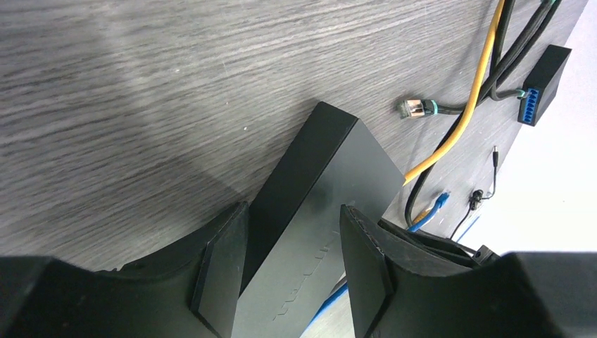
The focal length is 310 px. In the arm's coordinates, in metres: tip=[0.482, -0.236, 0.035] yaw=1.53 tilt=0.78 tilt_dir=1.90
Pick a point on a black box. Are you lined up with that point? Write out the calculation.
Black box: pixel (336, 170)
Where the gripper would land if it went straight down: (291, 207)
Error right in the picture ≈ 0.022 m
Error up in the picture ≈ 0.016 m
Picture right, in the arm's axes = (cos(yaw), sin(yaw)) = (cos(1.53), sin(1.53)) = (0.041, 0.999)
Picture up, in the arm's axes = (-sin(yaw), cos(yaw)) = (-0.999, 0.041)
Move = error right * picture right + error up * picture up = 0.022 * (0.041, 0.999) + 0.016 * (-0.999, 0.041) = (-0.015, 0.023) m
Goal = tip + move = (0.482, -0.236) + (-0.015, 0.023) = (0.467, -0.213) m
Length of the move = sqrt((-0.015)^2 + 0.023^2) = 0.027 m
Lined up (within 0.02 m)? 0.027 >= 0.02, so no
